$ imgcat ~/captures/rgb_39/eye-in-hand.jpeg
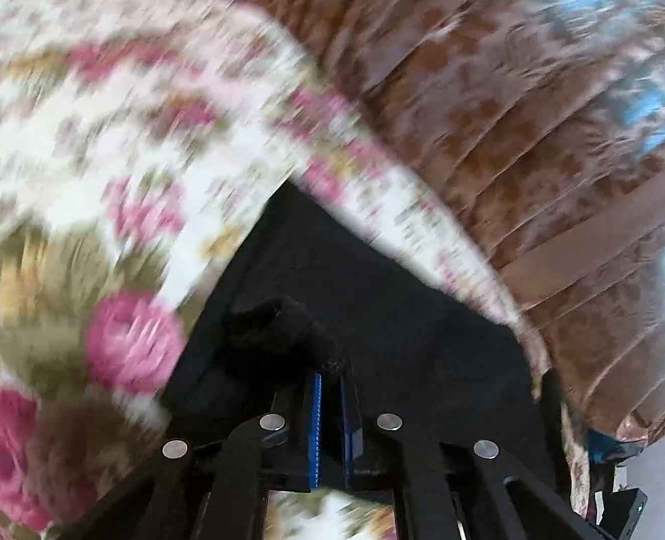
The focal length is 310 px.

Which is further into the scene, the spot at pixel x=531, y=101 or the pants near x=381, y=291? spot at pixel x=531, y=101
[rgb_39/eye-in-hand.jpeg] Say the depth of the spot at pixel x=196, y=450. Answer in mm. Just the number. 62
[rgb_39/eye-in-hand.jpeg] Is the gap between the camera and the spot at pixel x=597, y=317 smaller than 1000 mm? yes
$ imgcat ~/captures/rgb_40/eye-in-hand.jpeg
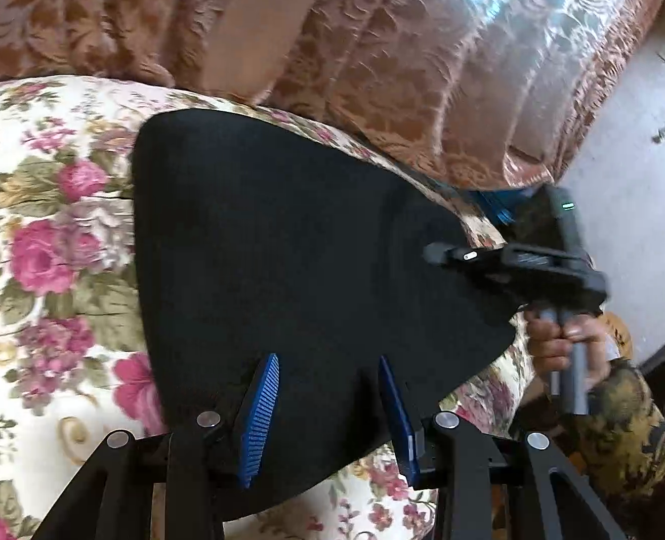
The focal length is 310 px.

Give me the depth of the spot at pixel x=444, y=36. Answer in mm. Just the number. 404
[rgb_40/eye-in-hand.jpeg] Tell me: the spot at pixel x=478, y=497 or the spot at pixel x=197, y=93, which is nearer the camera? spot at pixel x=478, y=497
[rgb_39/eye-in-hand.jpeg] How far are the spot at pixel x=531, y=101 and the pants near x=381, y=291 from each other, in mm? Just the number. 403
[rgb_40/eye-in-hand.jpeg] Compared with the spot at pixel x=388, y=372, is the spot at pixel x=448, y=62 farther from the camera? yes
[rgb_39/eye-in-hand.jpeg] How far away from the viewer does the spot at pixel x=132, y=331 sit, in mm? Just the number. 130
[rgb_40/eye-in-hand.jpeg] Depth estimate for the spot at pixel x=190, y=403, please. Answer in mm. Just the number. 131
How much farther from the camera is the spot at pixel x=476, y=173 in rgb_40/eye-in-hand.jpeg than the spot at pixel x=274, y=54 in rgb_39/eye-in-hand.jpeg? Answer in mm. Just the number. 278
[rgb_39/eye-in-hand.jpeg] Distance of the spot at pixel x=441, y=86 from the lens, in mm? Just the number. 383
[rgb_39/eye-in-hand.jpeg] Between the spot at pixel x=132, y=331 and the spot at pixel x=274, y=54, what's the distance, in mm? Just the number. 405
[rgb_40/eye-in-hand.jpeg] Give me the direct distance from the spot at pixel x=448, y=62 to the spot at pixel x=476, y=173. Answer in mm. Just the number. 274
